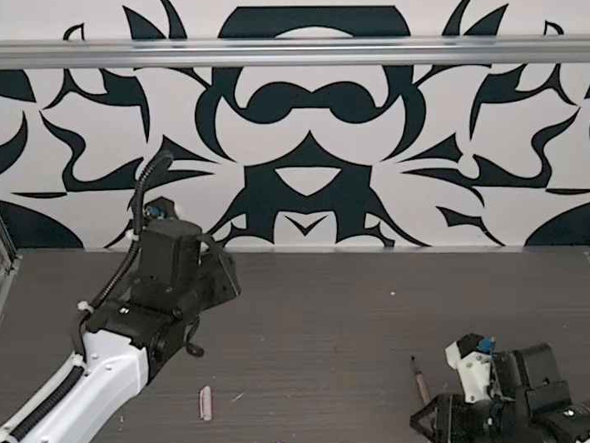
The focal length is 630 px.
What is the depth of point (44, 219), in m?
1.209
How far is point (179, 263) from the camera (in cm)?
65.7
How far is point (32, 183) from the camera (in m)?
1.156
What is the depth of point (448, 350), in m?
0.837
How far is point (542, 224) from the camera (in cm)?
123.7
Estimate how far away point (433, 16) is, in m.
0.935
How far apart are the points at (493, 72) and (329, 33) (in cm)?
27.3
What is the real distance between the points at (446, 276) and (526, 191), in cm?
21.3
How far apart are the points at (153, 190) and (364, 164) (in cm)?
39.0
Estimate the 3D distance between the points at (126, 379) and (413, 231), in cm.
81.8
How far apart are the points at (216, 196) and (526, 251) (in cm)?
62.4
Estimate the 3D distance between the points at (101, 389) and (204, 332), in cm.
23.3
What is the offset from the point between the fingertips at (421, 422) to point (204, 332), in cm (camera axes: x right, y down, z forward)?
-28.8, -12.7, -10.2
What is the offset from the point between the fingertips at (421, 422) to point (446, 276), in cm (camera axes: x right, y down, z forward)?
13.0, -22.5, 36.1
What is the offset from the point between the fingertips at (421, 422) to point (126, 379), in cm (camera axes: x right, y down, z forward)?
-33.6, -8.9, -29.0
